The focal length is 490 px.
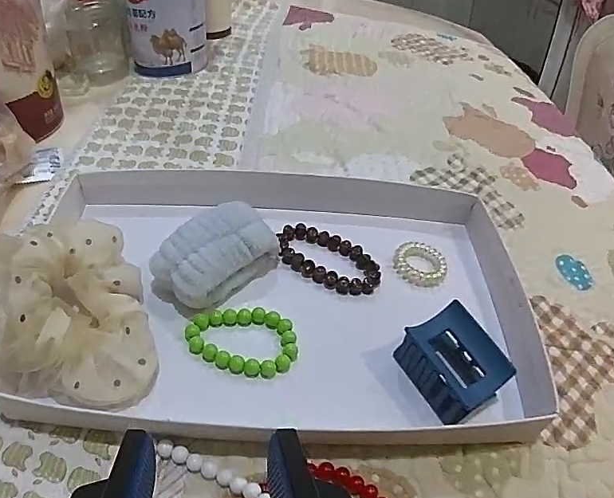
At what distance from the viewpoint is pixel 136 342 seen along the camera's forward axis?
27.2 cm

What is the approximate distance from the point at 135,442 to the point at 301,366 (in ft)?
0.650

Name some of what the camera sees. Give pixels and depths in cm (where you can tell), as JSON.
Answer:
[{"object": "green bead bracelet", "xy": [242, 342]}, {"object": "pearl coil tie", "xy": [421, 262]}, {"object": "brown bead bracelet", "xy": [329, 260]}, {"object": "white tray", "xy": [517, 294], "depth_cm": 33.5}, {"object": "light blue band", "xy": [214, 254]}, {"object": "cream scrunchie", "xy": [70, 318], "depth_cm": 25.9}]

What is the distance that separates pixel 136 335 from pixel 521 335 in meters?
0.257

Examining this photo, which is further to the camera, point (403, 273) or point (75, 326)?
point (403, 273)

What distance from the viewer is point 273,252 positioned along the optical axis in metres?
0.345

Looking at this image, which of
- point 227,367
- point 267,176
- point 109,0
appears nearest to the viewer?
point 227,367

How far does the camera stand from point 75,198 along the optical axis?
36.4 centimetres

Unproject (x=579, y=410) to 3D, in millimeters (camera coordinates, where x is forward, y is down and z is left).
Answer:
(300, 105, -201)

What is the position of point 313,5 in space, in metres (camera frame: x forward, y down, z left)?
(0.887, -0.481, -0.032)

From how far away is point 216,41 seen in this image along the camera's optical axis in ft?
2.256

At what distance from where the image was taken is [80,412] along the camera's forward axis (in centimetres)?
22.4

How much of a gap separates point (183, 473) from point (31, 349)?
111mm

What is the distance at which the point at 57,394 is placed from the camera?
0.243 metres

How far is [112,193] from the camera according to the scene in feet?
1.254

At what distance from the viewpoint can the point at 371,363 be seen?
12.01 inches

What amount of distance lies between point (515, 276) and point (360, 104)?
30.8 cm

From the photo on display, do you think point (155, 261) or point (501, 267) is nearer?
point (155, 261)
